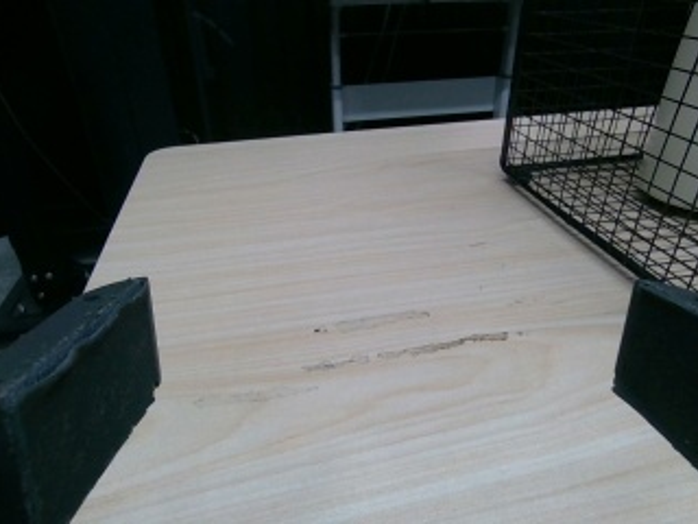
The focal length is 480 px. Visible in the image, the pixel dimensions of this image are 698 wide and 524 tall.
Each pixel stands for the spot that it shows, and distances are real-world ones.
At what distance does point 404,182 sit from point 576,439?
0.258 meters

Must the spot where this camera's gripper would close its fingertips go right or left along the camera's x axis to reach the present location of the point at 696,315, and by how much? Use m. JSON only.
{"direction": "right", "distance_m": 0.044}

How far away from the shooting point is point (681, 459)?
16.9 cm

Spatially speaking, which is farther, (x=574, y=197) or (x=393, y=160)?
(x=393, y=160)

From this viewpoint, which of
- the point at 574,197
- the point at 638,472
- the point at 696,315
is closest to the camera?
the point at 696,315

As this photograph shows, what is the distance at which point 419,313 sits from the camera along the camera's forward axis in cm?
24.6

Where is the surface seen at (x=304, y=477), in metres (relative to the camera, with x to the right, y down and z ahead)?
(-0.016, 0.077, 0.169)

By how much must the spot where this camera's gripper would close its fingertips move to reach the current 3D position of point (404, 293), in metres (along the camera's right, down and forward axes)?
(0.022, 0.010, 0.148)

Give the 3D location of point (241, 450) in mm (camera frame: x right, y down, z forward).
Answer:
(-41, 72, 179)

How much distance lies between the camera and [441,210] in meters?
0.347

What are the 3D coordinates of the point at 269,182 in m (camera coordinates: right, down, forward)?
(-0.069, -0.069, 0.408)

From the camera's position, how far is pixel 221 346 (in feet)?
0.755

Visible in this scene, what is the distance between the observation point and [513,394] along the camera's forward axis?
0.197m

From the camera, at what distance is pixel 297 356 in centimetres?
22.2

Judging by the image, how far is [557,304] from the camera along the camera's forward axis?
9.74 inches

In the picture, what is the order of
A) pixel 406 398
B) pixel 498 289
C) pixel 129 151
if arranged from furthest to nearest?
pixel 129 151
pixel 498 289
pixel 406 398

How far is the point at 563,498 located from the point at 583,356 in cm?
7.5

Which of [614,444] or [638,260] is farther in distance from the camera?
[638,260]

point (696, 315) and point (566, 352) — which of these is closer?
point (696, 315)

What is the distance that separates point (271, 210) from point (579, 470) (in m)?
0.264

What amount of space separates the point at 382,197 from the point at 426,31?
1798 mm

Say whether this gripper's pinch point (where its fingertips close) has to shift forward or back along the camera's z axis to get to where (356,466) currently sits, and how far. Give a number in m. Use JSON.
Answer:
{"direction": "forward", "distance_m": 0.058}

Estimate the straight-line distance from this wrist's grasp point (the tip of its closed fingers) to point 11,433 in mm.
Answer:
78

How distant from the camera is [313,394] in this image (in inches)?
7.93

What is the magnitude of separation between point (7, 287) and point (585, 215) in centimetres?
167.2

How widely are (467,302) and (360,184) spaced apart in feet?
0.569

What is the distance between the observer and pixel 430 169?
41.8cm
